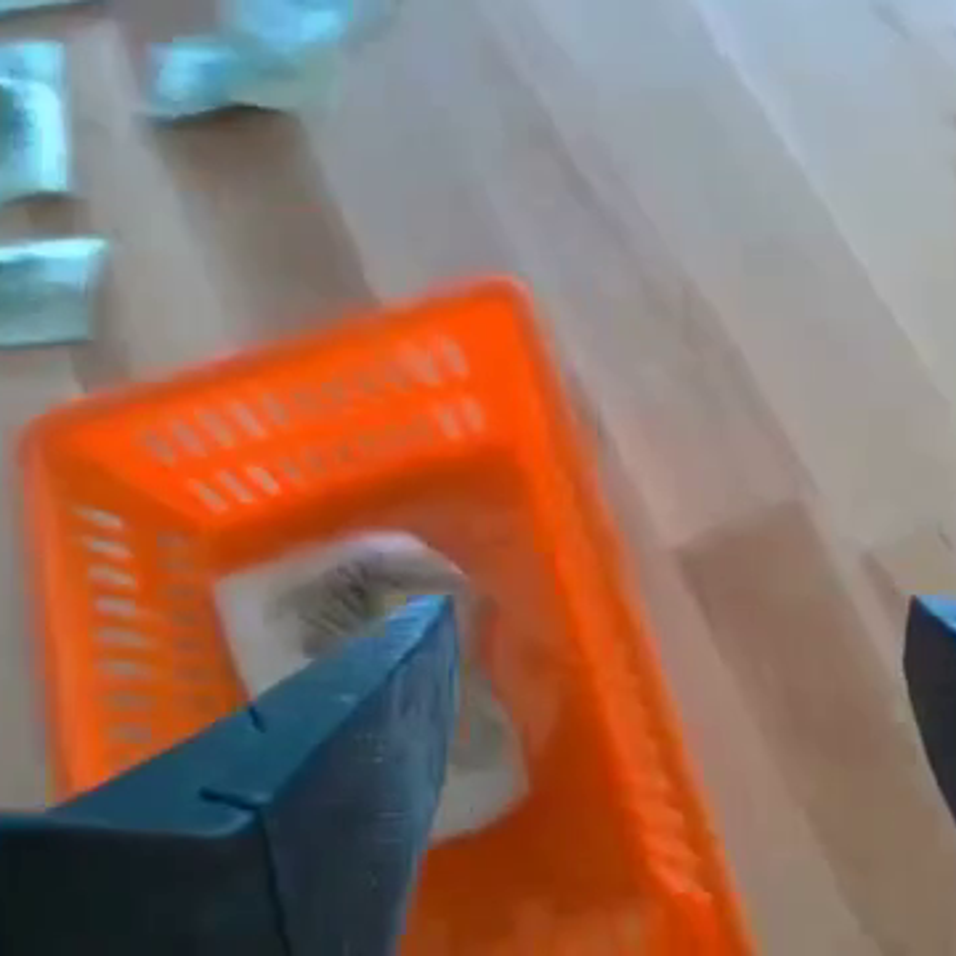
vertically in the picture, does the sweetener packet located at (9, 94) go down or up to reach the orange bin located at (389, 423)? down
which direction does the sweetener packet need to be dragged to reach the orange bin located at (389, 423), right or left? right
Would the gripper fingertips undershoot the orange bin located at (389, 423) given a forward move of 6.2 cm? Yes
